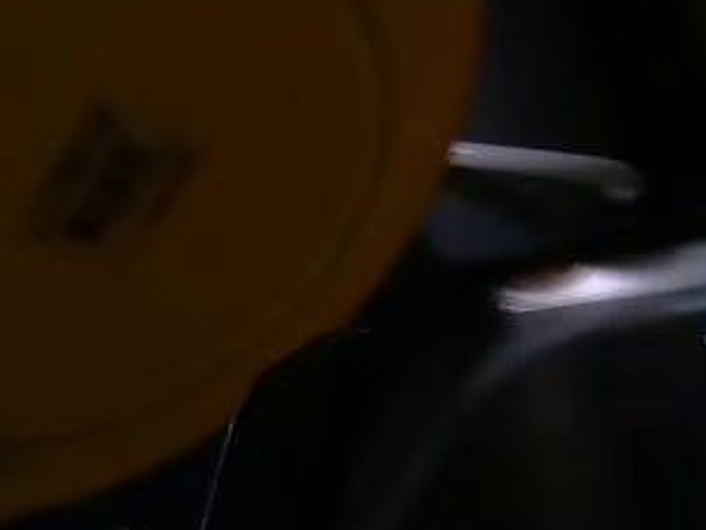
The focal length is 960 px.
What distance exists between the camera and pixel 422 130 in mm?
238

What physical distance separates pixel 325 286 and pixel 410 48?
0.07m

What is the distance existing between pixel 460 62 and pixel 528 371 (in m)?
0.22

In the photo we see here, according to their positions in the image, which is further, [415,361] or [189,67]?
[415,361]

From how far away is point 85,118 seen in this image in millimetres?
188

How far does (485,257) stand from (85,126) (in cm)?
29.8

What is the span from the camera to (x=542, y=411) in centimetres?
41.8

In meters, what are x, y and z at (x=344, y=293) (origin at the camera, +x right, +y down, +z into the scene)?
(-0.002, 0.007, 0.251)

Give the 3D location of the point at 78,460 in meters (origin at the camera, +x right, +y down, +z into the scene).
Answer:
(-0.062, 0.044, 0.226)

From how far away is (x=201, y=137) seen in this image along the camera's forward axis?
20.5cm

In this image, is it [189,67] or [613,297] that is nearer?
[189,67]

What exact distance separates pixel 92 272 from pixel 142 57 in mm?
48

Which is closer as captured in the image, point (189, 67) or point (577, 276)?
point (189, 67)

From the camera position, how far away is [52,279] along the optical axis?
0.662 feet

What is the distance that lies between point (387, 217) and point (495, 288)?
0.742ft

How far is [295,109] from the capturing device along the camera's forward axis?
0.707 ft

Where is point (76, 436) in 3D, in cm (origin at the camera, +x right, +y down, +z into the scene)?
(-6.2, 3.8, 22.3)

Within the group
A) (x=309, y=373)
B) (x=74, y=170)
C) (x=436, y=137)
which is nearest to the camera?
(x=309, y=373)

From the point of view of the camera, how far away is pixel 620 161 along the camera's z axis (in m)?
0.45

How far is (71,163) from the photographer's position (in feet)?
0.63

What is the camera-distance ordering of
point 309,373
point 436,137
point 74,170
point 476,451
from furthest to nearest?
point 476,451, point 436,137, point 74,170, point 309,373

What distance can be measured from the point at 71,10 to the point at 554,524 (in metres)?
0.32

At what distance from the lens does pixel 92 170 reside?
0.640 feet
